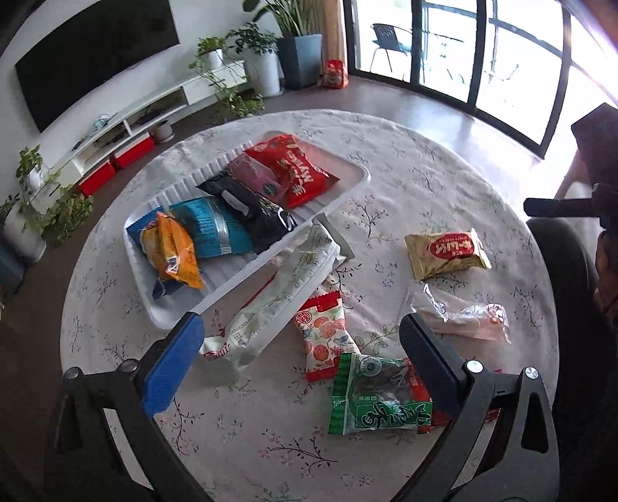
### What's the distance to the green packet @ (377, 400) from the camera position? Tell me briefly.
The green packet @ (377, 400) sits about 14.2 centimeters away.

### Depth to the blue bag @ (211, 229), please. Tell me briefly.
Around 22.9 centimeters.

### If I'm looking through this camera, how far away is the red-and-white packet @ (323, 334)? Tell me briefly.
The red-and-white packet @ (323, 334) sits about 17.5 centimeters away.

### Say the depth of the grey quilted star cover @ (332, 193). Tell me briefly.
I don't see a grey quilted star cover.

